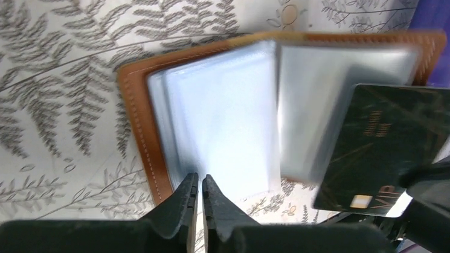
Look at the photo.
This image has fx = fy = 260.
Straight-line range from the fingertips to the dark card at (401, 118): 4 in.
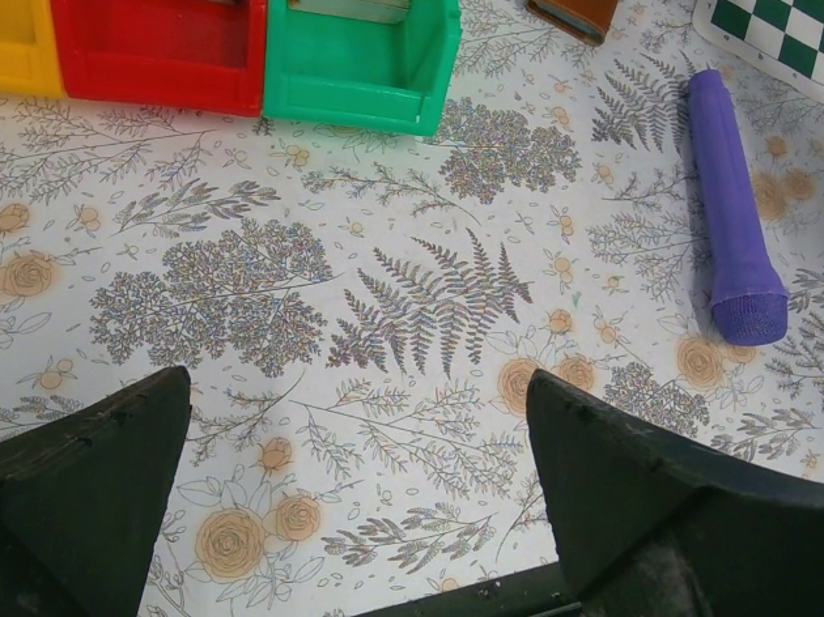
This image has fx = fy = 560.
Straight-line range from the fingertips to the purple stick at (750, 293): 15 in.
